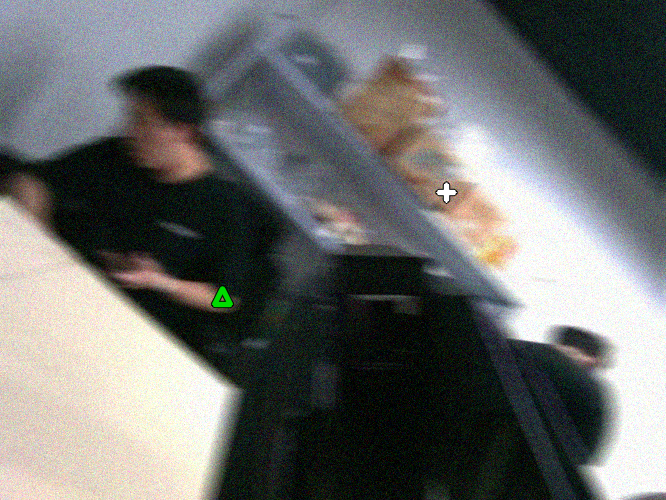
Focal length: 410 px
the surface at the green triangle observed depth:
1.13 metres
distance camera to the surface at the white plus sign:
1.69 metres
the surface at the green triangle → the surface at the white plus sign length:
1.01 metres
